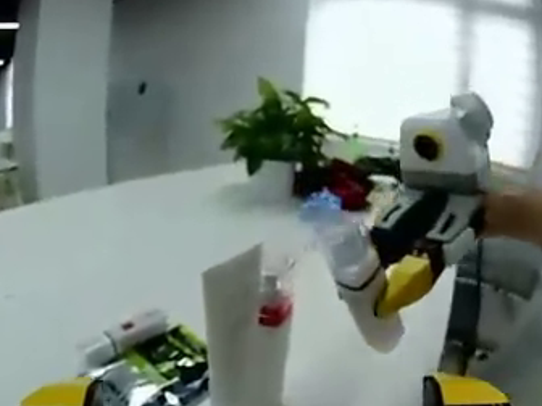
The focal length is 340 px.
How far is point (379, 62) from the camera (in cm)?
196.2
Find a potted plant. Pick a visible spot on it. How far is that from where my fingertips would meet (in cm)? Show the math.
Where the fingertips would meet: at (246, 367), depth ≈ 12.4 cm
Potted plant: at (278, 136), depth ≈ 94.8 cm
Forward = object depth − fingertip depth = 94.8 − 12.4 = 82.4 cm
Right of the fingertips ≈ 7.5 cm
Down from the fingertips ≈ -33.5 cm
Distance = √(forward² + right² + down²) = √(82.4² + 7.5² + (-33.5)²) = 89.3 cm
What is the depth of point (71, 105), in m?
2.325
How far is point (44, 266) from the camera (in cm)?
56.3
